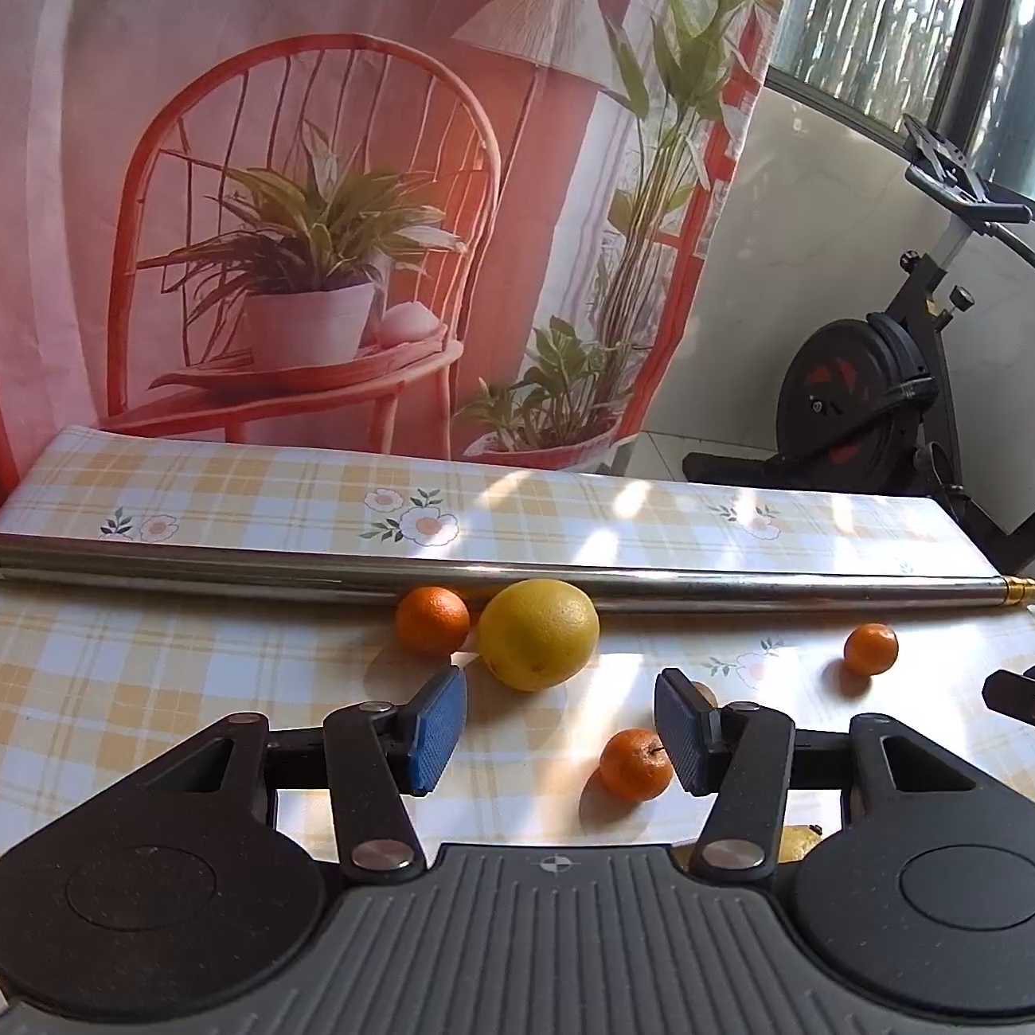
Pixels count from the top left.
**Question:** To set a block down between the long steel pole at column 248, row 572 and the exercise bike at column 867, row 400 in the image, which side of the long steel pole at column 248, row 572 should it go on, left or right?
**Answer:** right

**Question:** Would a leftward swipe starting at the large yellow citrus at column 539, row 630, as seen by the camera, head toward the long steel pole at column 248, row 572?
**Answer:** yes

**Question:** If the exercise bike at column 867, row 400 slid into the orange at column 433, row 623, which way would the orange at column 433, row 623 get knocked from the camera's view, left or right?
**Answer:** left

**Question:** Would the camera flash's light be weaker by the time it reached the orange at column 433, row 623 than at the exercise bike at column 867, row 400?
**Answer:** no

